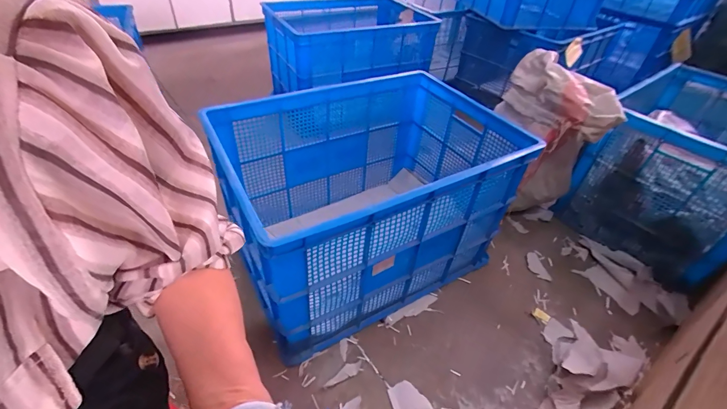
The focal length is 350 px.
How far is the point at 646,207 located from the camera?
1246mm

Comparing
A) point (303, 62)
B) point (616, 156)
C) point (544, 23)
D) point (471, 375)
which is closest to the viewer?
point (471, 375)

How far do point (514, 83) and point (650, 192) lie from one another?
60.8cm

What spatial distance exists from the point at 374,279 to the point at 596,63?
2.173m

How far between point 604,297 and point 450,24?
1799 mm

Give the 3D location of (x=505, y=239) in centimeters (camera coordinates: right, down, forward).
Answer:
(56.6, 14.0, 138.0)

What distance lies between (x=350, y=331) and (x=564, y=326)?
0.674 m

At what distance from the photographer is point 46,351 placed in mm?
186

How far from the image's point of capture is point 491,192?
960 millimetres

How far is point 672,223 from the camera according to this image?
1.200m

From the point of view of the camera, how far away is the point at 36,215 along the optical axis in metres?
0.138

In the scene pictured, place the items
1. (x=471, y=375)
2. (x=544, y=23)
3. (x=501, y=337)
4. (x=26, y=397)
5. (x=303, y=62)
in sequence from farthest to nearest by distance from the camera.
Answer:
(x=544, y=23) → (x=303, y=62) → (x=501, y=337) → (x=471, y=375) → (x=26, y=397)

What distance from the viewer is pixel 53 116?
131 millimetres

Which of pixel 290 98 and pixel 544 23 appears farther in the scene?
pixel 544 23

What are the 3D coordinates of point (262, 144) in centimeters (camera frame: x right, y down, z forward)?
(-32.6, -19.4, 111.8)

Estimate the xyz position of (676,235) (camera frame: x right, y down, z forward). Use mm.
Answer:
(1086, 106, 1202)

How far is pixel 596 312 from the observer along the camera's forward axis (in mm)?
1139

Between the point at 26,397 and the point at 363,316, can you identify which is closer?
the point at 26,397

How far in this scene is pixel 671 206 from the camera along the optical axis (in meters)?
1.189

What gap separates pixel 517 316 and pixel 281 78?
1612 millimetres

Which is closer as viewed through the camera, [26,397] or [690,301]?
[26,397]

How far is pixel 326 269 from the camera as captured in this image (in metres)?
0.774

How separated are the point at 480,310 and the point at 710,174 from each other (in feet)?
2.701
